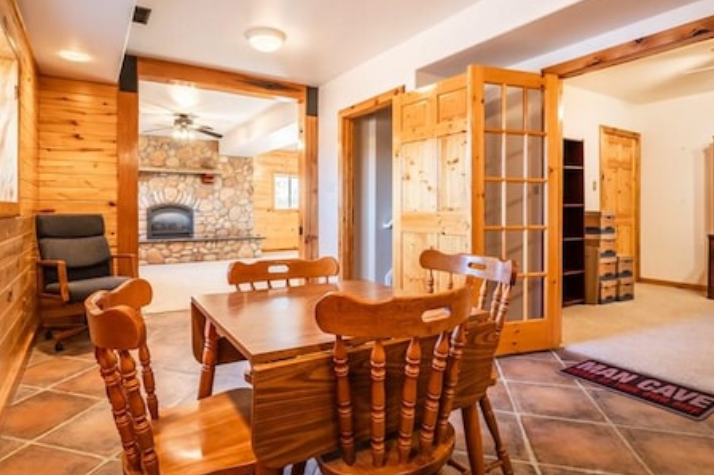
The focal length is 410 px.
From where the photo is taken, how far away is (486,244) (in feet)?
10.4

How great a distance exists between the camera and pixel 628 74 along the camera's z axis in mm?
4525

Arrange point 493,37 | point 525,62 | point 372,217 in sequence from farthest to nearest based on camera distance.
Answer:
1. point 372,217
2. point 525,62
3. point 493,37

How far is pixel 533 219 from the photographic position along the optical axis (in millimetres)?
3231

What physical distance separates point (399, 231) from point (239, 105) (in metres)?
3.75

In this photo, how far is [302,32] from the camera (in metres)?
3.25

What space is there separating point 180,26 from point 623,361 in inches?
162

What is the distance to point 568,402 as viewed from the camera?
95.2 inches

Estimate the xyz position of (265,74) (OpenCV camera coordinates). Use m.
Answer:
(-1.01, -1.79, 4.29)

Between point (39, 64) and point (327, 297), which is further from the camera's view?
point (39, 64)

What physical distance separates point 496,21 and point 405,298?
257 cm

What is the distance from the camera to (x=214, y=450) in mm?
1094

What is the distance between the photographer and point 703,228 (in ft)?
18.6

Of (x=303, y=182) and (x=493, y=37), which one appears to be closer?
(x=493, y=37)

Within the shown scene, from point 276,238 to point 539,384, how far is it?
8.00m

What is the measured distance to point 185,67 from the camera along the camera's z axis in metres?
3.91

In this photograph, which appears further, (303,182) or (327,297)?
(303,182)

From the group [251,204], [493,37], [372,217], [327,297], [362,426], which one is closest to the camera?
[327,297]

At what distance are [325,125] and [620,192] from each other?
159 inches

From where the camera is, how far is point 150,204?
8.40 m

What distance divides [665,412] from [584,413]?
434 mm

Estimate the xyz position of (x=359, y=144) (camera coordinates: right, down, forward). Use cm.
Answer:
(1, -110, 473)

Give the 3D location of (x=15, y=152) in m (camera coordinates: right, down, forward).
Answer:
(-2.14, -0.53, 2.39)
